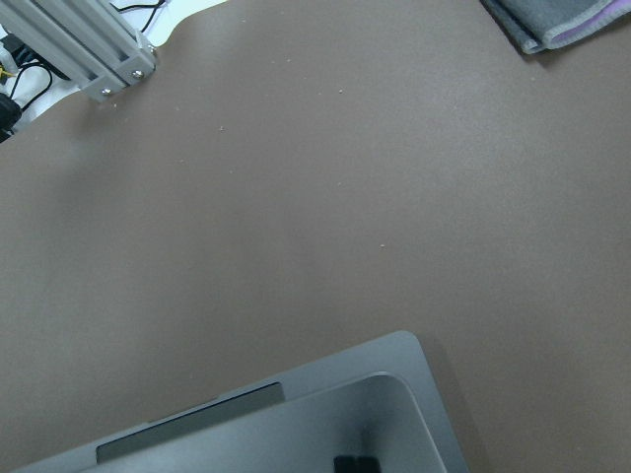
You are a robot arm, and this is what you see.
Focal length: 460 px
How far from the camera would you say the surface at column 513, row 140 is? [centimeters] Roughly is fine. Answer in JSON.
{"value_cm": 28}
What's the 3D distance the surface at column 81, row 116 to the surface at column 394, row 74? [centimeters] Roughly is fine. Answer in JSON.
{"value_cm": 29}
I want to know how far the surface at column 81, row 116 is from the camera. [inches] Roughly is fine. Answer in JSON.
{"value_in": 17}
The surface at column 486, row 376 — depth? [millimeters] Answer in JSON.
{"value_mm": 243}
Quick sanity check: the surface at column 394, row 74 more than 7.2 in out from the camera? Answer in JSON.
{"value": true}
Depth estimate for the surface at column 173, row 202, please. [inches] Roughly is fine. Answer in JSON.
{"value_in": 14}
